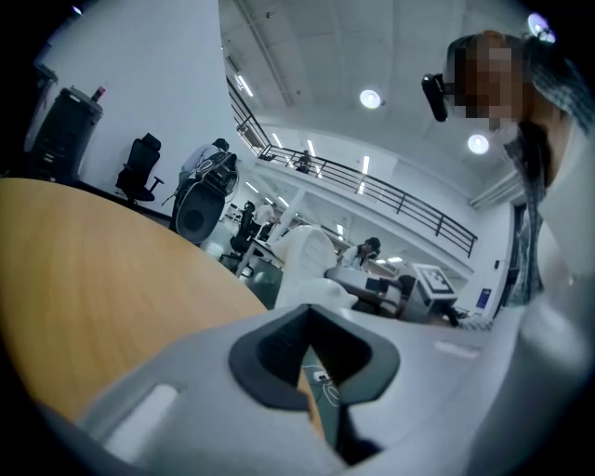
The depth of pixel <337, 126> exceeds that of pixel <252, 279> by 1.2 meters.
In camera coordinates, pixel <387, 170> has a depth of 3.6 meters.
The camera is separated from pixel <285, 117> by 3.7 meters.
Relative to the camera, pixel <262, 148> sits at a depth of 3.8 meters.
